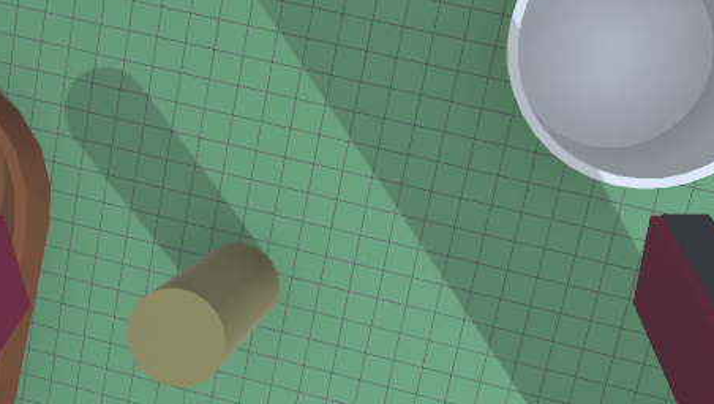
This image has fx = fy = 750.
Q1. the depth at point (201, 8)? In centimetres, please. Roughly is fine.
A1. 31

Q2. What's the spatial distance between point (406, 347) and the cylinder at (201, 314)? In centimetres, please. Roughly is fine.
A2. 10

Q3. What's farther from the viewpoint: the mug at (648, 33) or point (52, 112)?
A3. point (52, 112)

Q4. How long would a straight line from the mug at (648, 33) to point (305, 305) be? In centimetres, please. Roughly is fine.
A4. 18

